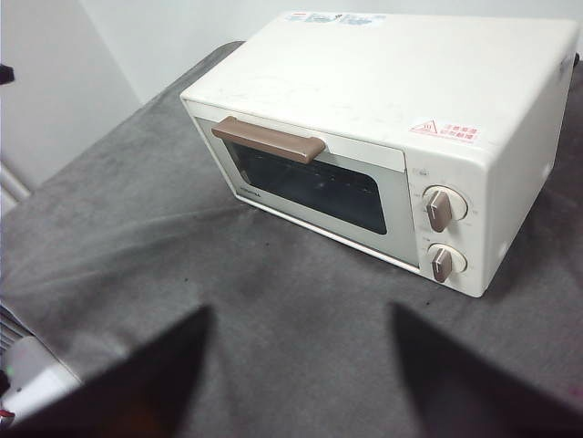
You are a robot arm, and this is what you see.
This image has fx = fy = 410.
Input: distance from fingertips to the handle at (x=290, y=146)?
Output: 279 millimeters
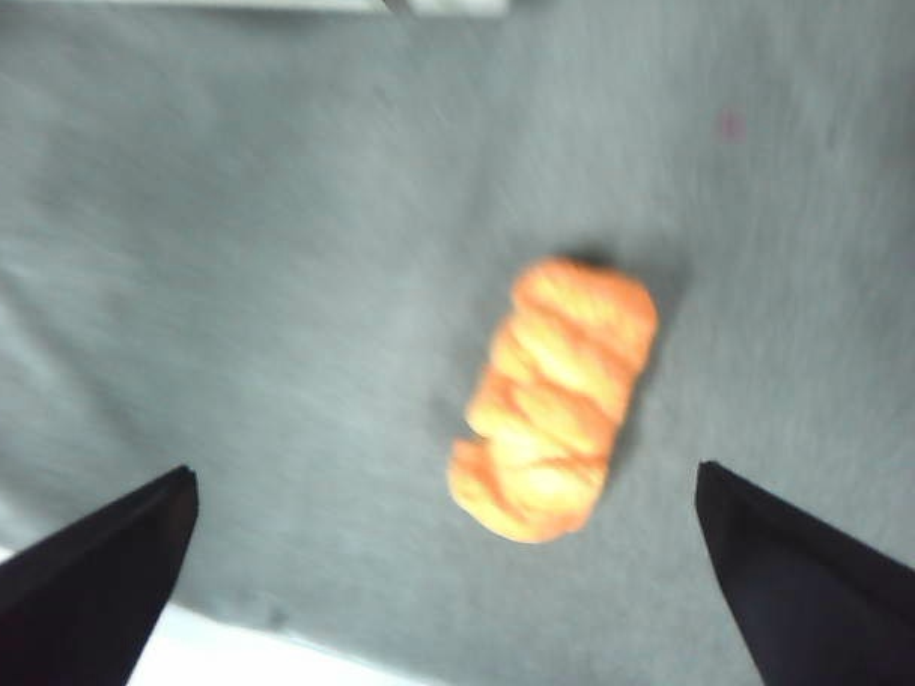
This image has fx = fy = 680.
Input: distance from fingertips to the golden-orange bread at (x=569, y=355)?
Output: 132 millimeters
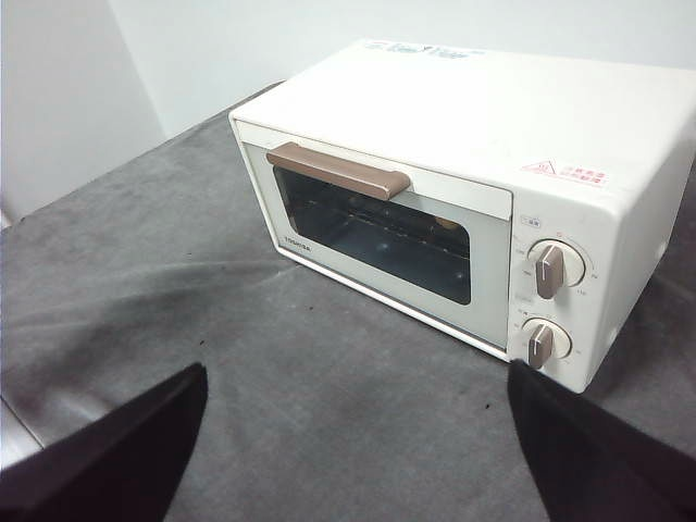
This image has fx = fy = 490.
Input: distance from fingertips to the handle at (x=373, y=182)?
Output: 262 millimeters
